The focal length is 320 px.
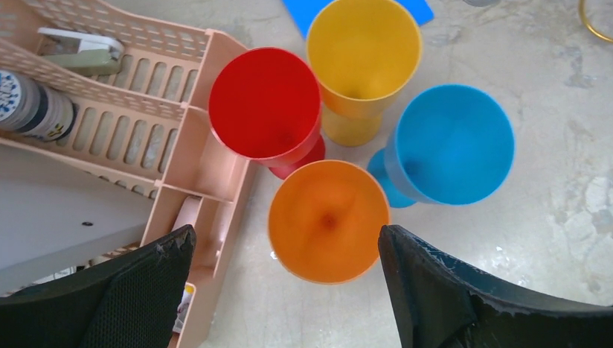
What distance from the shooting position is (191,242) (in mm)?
143

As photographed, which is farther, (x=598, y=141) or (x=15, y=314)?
(x=598, y=141)

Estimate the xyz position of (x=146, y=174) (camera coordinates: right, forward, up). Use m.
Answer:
(-0.198, 0.395, 0.000)

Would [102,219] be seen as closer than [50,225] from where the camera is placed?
No

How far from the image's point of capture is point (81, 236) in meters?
0.251

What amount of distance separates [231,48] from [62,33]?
0.228 meters

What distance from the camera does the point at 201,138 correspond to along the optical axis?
1.179 ft

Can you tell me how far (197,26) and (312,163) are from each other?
31.5 centimetres

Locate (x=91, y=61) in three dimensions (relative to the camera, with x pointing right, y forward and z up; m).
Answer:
(-0.264, 0.393, 0.138)

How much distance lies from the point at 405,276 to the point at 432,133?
193mm

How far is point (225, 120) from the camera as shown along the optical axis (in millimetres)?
251

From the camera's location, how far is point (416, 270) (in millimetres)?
110

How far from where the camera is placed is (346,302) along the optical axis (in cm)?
36.1

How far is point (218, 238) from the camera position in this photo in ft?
1.186

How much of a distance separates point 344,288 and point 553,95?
13.41 inches

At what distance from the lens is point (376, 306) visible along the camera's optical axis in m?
0.358

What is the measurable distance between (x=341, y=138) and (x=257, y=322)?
23.5 centimetres

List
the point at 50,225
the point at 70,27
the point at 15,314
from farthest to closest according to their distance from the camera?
the point at 70,27
the point at 50,225
the point at 15,314

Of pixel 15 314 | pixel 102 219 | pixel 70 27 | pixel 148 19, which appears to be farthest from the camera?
pixel 70 27

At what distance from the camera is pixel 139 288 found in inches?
3.85

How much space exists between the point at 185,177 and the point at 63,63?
22.6cm

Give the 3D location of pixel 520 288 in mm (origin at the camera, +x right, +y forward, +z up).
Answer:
(55, 80, -29)

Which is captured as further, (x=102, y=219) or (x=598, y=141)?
(x=598, y=141)
